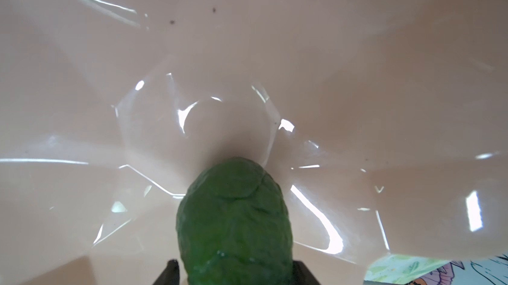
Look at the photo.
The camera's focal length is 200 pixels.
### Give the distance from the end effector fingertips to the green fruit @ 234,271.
23 millimetres, roughly.

